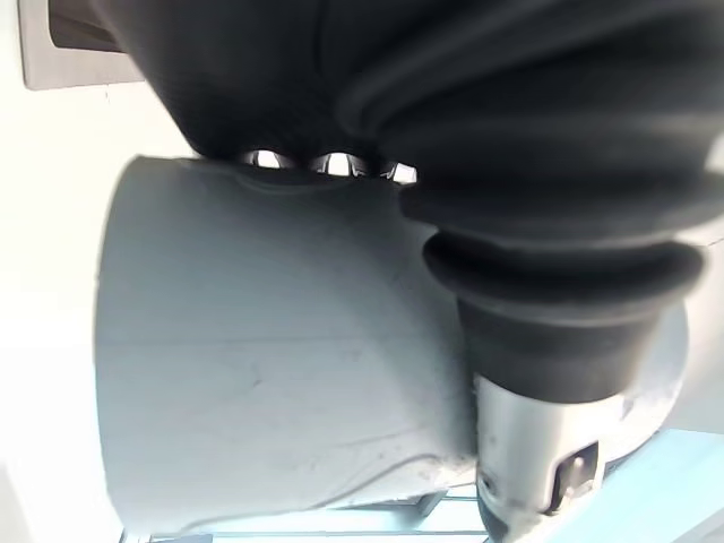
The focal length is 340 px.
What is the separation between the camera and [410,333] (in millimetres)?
75

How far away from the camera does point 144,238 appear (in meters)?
0.07

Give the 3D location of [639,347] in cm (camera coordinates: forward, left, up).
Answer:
(6.3, -4.9, -1.2)

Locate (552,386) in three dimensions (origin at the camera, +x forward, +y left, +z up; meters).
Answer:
(0.062, -0.033, -0.019)

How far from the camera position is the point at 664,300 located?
0.05m

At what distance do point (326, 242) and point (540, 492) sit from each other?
7.1 centimetres

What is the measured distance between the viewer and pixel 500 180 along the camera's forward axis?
52 mm

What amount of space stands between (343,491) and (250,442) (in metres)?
0.02

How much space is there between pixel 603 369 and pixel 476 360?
0.02 metres

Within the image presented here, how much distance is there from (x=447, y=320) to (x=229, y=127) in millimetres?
66

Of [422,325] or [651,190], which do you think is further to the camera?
[422,325]

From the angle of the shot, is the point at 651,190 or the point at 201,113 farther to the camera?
the point at 201,113

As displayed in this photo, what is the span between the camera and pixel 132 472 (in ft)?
0.21

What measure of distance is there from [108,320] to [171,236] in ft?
0.06

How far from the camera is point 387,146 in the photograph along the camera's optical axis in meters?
0.06

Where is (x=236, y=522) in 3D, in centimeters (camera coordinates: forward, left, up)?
(7.3, 2.9, -5.1)

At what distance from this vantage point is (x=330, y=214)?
79mm

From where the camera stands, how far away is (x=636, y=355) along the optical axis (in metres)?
0.06

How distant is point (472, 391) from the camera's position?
3.09 inches
